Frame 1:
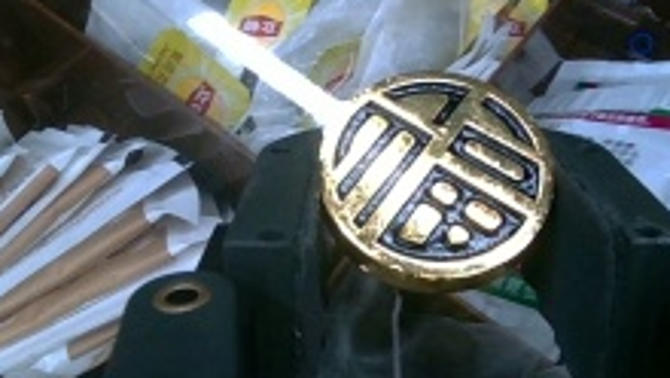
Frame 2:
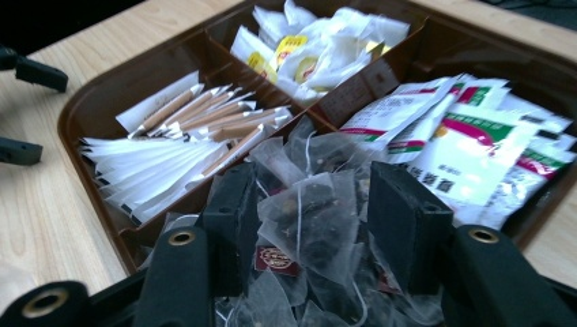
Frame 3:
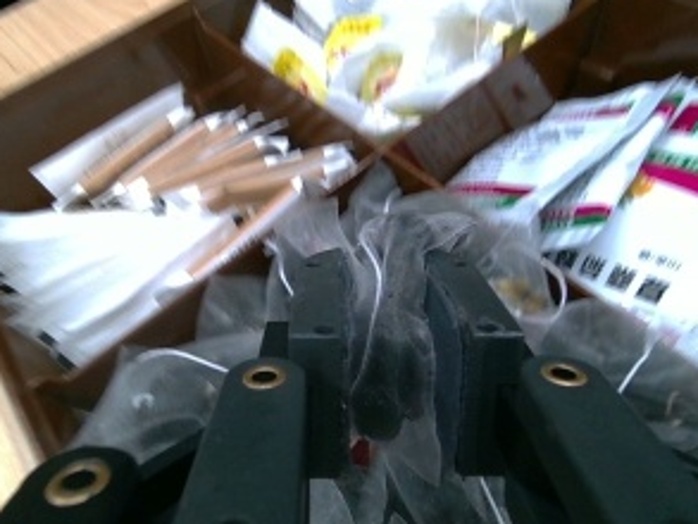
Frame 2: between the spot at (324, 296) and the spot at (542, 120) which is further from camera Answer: The spot at (542, 120).
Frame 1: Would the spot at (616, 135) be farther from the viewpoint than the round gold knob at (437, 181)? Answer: Yes.
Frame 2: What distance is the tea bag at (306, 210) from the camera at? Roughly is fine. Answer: 14 cm.
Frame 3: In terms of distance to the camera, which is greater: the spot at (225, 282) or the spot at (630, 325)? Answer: The spot at (225, 282).
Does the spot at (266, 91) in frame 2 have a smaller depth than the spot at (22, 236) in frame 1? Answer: No.
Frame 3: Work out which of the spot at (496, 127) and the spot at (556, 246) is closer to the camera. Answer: The spot at (556, 246).
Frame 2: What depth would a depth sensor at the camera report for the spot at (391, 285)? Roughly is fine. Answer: 13 cm.
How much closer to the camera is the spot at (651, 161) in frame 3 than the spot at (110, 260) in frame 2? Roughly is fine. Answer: 3 cm.
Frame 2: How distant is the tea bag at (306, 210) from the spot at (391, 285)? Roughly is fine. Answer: 5 cm.
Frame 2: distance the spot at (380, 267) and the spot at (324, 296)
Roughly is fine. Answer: 3 cm.
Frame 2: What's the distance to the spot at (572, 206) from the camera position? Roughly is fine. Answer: 19 cm.
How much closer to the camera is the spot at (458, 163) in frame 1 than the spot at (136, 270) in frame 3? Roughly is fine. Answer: 6 cm.
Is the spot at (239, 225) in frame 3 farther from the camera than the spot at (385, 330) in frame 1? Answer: Yes.
